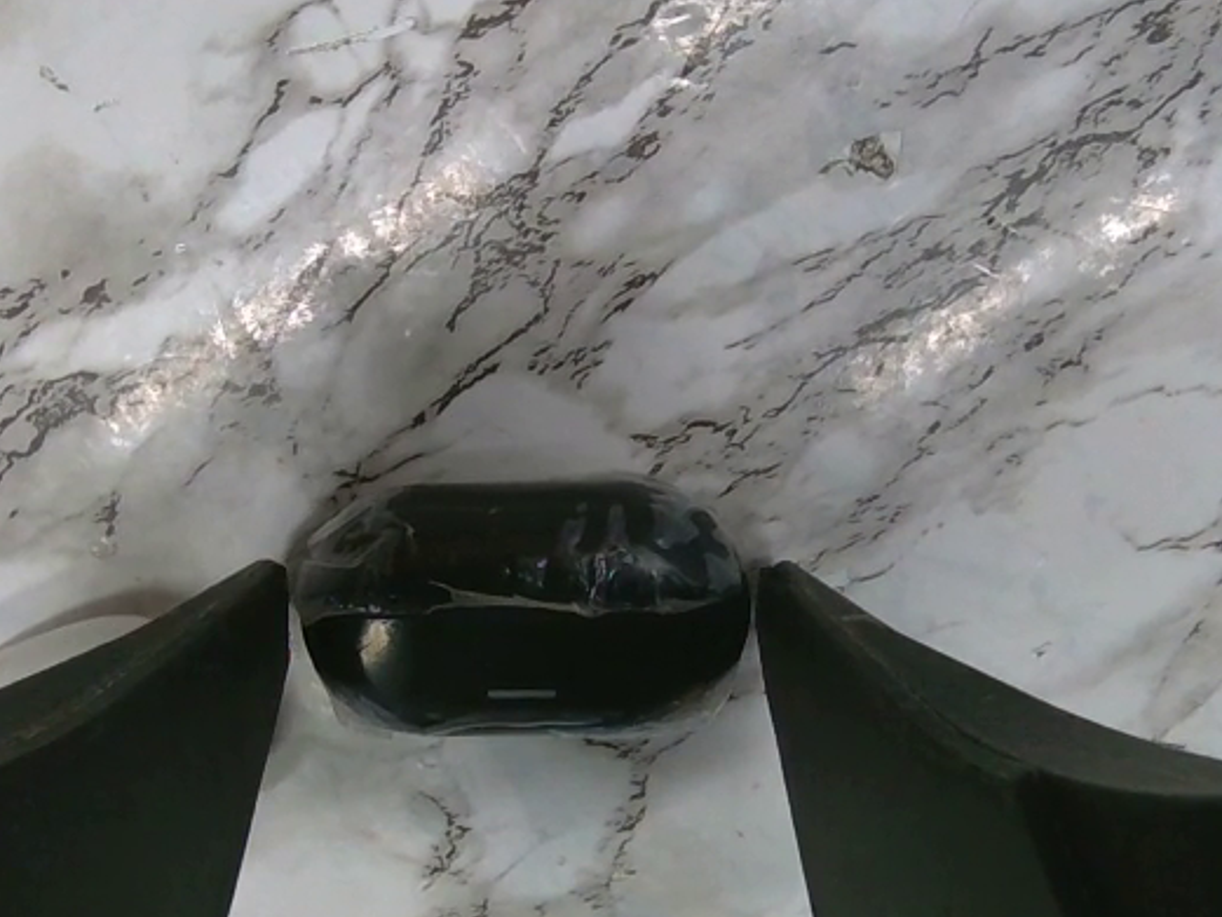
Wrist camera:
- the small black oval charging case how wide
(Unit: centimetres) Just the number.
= 3.5
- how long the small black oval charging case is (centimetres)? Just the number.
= 6.5
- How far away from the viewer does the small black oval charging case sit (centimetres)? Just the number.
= 12.7
